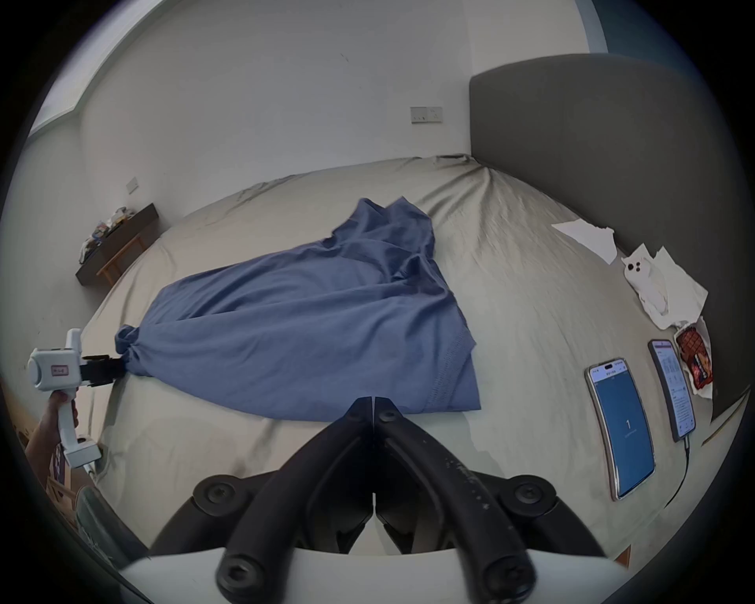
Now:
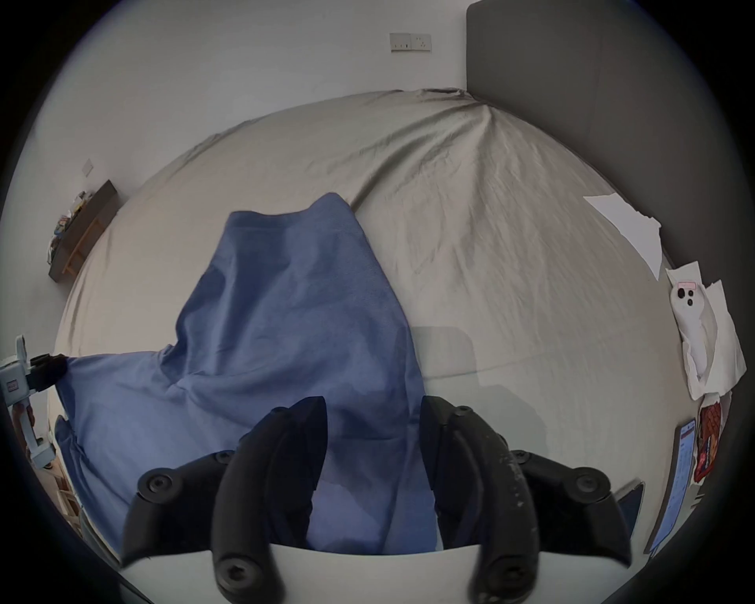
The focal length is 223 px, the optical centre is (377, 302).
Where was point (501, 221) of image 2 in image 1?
[495, 242]
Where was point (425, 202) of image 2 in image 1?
[453, 234]
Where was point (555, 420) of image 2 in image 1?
[537, 315]
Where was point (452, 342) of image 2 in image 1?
[477, 285]
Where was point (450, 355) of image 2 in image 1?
[477, 290]
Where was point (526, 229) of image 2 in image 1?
[509, 244]
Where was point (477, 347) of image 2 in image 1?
[489, 287]
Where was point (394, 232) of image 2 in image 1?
[440, 247]
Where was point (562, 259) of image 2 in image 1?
[531, 256]
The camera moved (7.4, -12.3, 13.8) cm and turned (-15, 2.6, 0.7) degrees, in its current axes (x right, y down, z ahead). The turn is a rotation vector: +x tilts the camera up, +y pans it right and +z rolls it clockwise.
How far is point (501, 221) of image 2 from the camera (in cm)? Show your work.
Match in image 1: (495, 242)
Lens distortion: too large to triangulate
Estimated depth ≈ 18.8 cm
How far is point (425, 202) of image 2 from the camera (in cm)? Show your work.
Match in image 1: (453, 234)
Lens distortion: too large to triangulate
Estimated depth ≈ 20.8 cm
